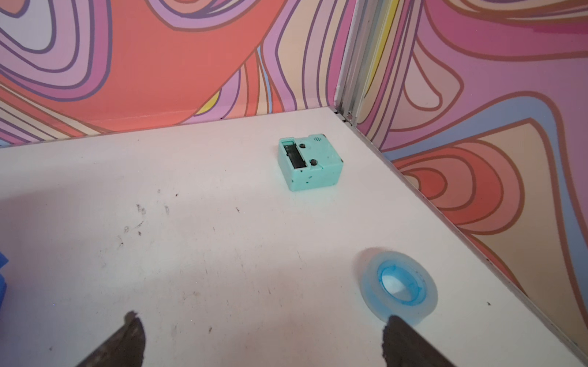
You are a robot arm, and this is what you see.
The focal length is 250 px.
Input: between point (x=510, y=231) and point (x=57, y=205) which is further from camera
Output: point (x=510, y=231)
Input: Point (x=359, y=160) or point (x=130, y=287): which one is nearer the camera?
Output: point (x=130, y=287)
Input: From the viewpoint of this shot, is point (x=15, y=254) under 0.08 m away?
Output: no
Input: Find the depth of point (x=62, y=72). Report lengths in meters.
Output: 0.295
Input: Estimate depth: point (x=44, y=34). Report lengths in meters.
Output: 0.268
